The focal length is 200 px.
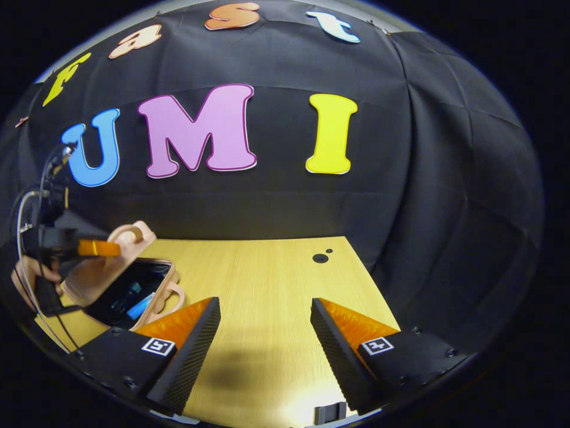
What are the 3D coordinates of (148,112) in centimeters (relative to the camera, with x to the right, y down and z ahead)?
(-41.0, -37.5, 39.3)

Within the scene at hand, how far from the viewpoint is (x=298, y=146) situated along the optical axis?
22.23 inches

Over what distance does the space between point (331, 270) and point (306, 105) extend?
60.9cm

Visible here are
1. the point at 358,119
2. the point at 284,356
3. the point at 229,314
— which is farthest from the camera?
the point at 358,119

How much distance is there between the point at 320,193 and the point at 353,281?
1.177 ft

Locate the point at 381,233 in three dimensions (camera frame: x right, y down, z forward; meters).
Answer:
(0.471, 0.101, 0.828)

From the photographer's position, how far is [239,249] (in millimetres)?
704

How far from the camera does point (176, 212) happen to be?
612 millimetres

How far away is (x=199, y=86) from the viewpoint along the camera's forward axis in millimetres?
401

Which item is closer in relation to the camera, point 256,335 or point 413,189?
point 256,335

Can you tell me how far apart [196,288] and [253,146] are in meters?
0.523

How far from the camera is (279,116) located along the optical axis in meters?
0.506

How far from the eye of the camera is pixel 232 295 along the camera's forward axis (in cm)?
47.7

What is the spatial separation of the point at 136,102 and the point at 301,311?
882 mm

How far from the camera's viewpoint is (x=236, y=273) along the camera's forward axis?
57.0 cm

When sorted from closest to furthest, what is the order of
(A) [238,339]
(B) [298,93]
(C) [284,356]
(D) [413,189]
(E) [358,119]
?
(C) [284,356] → (A) [238,339] → (B) [298,93] → (E) [358,119] → (D) [413,189]

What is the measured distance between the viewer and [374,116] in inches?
21.88

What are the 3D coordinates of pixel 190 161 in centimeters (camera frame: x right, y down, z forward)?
(-29.2, -18.9, 51.8)

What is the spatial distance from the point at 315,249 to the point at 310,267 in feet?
0.376

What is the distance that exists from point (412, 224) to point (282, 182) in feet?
1.918

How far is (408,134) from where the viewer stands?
1.989 ft

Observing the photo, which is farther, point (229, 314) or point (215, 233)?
point (215, 233)

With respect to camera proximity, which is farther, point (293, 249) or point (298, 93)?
point (293, 249)
